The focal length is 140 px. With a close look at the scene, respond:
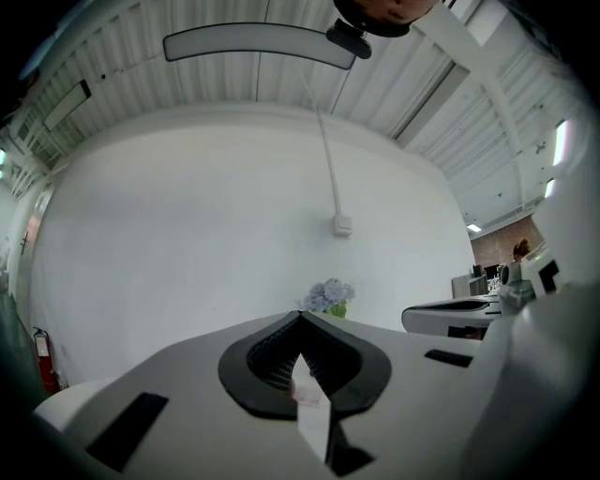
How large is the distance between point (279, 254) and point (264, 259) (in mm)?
61

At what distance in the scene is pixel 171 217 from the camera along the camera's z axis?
0.49m

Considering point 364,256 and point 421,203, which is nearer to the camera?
point 364,256

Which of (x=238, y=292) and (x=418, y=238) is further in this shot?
(x=418, y=238)

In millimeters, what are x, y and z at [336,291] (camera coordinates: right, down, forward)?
(88, 117, 320)

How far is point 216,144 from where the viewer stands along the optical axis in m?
0.66

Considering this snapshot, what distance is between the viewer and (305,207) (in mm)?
642

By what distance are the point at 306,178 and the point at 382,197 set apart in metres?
0.49

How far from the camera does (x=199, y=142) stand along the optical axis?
0.65 meters

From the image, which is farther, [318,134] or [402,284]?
[318,134]

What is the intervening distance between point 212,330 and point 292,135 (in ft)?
3.71

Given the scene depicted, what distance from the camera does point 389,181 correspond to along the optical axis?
0.88 meters

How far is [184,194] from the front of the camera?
21.03 inches

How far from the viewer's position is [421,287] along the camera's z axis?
2.143 ft

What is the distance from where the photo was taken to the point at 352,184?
767mm

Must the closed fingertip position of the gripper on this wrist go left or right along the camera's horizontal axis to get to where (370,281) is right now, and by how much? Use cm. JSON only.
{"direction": "right", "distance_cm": 31.9}

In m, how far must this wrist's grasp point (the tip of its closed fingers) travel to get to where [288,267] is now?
0.43

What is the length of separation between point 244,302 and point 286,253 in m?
0.24

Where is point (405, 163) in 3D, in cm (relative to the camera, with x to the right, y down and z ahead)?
(101.0, -74.4, 106.0)

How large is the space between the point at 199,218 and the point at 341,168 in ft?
2.68

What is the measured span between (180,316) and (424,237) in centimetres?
138.1

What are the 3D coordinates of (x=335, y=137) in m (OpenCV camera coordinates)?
(0.273, -0.790, 0.912)

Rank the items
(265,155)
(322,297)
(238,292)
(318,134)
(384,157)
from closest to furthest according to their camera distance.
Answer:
(322,297)
(238,292)
(265,155)
(318,134)
(384,157)

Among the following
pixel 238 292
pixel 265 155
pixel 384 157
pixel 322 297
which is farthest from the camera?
pixel 384 157

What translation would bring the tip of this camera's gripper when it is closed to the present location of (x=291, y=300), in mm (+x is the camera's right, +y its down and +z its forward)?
(-37, 164, 391)

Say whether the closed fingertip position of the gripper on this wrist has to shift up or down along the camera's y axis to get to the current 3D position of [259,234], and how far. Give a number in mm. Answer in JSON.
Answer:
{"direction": "up", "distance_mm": 81}

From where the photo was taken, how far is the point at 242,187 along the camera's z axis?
0.61 meters
